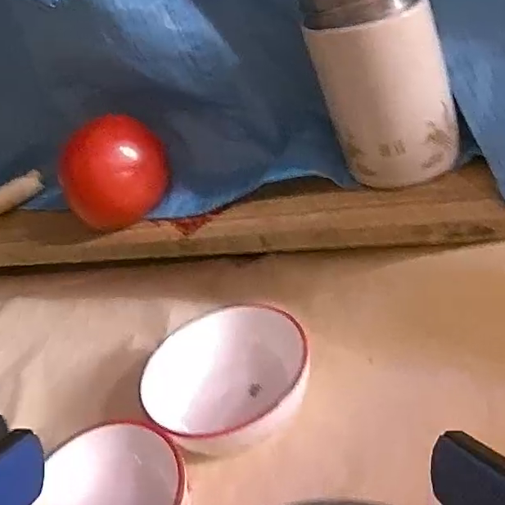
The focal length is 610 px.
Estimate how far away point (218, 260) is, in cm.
39.7
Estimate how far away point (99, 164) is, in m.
0.347
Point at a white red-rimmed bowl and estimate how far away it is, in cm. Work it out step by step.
Location: (223, 384)
Opposite edges: (152, 420), (307, 338)
Apparent size = sqrt((307 - 152)^2 + (420 - 338)^2) = 175 px
Actual size: about 8.6 cm
Distance = focal length * actual size / apparent size = 610 * 8.6 / 175 = 30.0 cm
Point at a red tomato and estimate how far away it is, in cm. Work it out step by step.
Location: (114, 177)
Opposite edges: (95, 118), (131, 223)
Apparent size = sqrt((131 - 95)^2 + (223 - 118)^2) = 111 px
Actual size: about 6.8 cm
Distance = focal length * actual size / apparent size = 610 * 6.8 / 111 = 37.4 cm
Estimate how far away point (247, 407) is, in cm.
31.2
